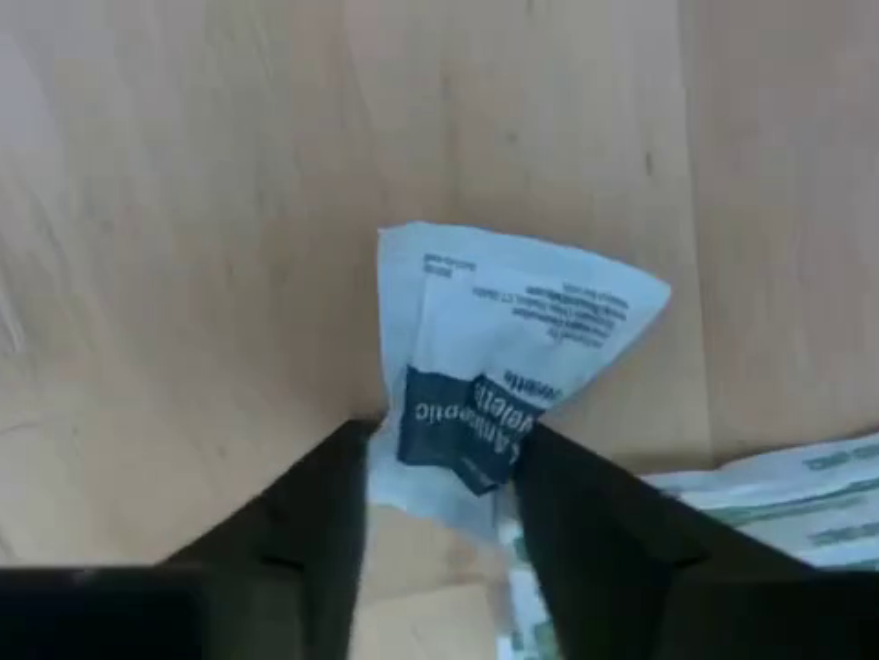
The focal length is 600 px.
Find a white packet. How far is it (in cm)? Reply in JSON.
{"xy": [513, 312], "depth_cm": 9.3}
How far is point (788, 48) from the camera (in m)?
0.083
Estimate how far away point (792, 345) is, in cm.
9.8
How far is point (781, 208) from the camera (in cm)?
9.1
